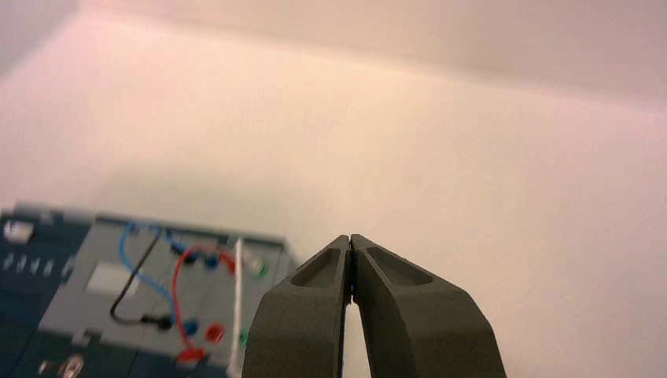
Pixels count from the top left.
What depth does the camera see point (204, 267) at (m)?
Its depth is about 0.31 metres.
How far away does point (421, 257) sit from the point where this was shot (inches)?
13 inches, roughly.
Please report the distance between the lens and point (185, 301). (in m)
0.30 metres.
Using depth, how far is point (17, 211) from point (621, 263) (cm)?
About 63 centimetres.
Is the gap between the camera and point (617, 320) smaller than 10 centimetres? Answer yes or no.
no
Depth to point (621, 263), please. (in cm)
That's 32 centimetres.
